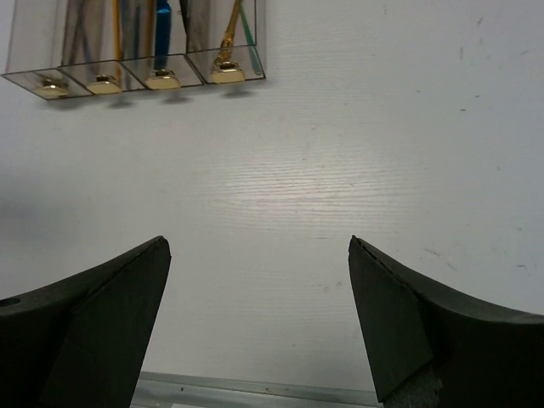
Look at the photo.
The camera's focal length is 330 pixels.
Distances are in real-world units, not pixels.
<question>Say how far pixel 192,246 is from pixel 479,280.</question>
<answer>Just about 0.311 m.</answer>
<question>Please report the distance between the lens and pixel 192,246.</question>
<answer>I'd say 0.393 m.</answer>
<question>Give me the depth of pixel 344,152.</question>
<answer>The camera is 0.379 m from pixel 344,152.</answer>
<question>Work out how far pixel 243,33 is from the camera's viewpoint.</question>
<answer>Maybe 0.424 m.</answer>
<question>Pick the nearer of pixel 67,219 and pixel 479,280.</question>
<answer>That would be pixel 479,280.</answer>
<question>I want to know how far pixel 332,89 is from the camera.</question>
<answer>Looks like 0.393 m.</answer>
<question>Not the pixel distance, the real one: how far is pixel 228,325 from pixel 243,33?</question>
<answer>That's roughly 0.360 m.</answer>
